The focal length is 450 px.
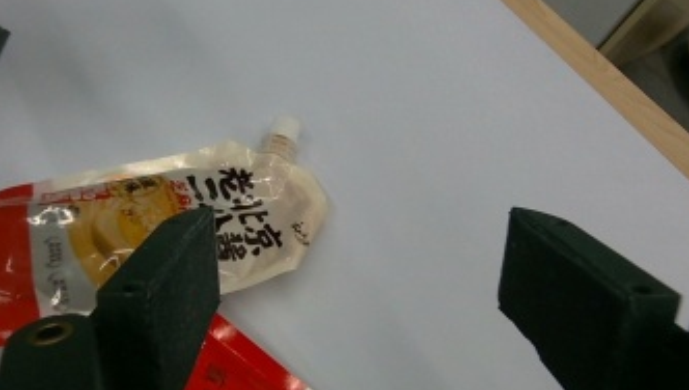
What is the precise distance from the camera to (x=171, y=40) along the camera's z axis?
0.297 metres

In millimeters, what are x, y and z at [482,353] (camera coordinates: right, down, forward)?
(71, 82, 233)

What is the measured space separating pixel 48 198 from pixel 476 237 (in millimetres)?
227

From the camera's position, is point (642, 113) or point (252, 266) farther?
point (642, 113)

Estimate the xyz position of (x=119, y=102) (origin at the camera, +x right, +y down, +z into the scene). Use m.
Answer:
(-0.133, -0.054, 0.260)

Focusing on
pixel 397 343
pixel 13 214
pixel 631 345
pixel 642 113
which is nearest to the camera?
pixel 631 345

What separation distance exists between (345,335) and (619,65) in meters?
1.674

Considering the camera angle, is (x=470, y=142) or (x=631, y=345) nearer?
(x=631, y=345)

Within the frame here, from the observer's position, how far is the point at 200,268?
0.282 ft

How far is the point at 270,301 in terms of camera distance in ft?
0.719

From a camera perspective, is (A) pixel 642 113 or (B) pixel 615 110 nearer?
(B) pixel 615 110

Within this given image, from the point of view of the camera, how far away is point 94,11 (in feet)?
0.964

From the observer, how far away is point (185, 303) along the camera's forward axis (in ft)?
0.256

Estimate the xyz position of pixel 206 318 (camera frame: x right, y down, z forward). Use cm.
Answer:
(-2.8, 2.5, 8.9)

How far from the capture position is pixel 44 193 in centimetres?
20.4

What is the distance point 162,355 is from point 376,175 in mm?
219

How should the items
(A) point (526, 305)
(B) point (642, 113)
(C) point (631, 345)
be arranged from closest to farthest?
1. (C) point (631, 345)
2. (A) point (526, 305)
3. (B) point (642, 113)

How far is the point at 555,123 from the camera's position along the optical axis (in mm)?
348

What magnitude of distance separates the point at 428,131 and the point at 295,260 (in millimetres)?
147

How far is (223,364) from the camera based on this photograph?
0.606 ft

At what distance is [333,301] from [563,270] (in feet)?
0.518

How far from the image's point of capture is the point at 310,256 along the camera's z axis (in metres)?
0.238

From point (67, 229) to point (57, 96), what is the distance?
0.106m
